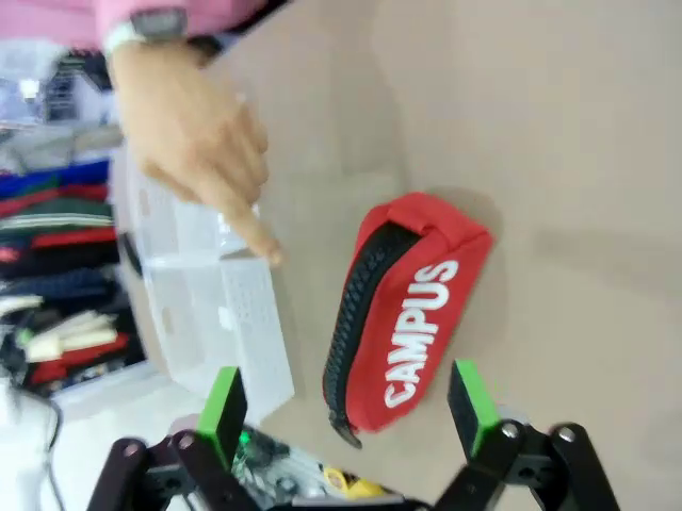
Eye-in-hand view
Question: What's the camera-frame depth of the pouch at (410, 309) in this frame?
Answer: 298 millimeters

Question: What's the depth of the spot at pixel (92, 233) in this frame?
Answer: 1638 millimeters

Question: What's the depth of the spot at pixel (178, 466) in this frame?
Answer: 84 millimeters

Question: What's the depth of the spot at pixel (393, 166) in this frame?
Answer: 332 millimeters

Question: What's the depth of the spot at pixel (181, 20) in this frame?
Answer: 241 millimeters

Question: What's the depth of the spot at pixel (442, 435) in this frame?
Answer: 355 millimeters

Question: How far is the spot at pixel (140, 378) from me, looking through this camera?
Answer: 2033 millimeters

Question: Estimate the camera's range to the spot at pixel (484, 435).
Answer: 94 millimeters

